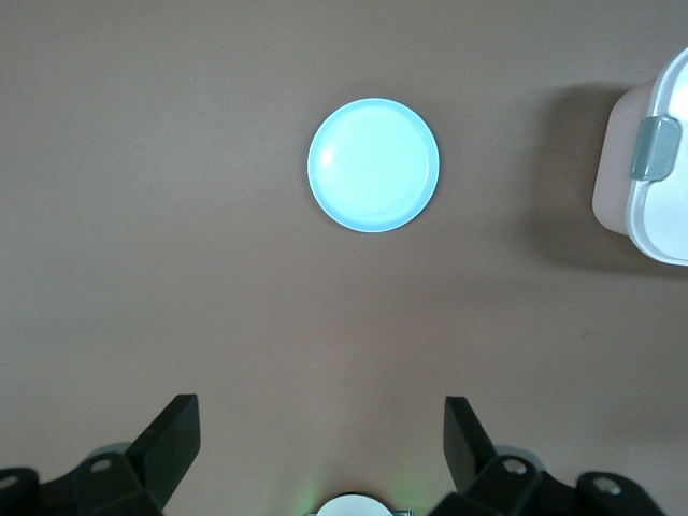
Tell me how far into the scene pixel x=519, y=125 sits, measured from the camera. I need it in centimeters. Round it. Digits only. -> 58
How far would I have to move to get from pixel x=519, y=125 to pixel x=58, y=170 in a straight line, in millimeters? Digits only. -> 692
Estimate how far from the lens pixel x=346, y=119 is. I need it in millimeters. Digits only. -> 587
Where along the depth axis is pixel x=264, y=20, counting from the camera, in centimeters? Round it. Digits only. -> 58
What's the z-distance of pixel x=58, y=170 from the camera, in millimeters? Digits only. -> 637
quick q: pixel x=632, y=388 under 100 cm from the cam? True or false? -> true
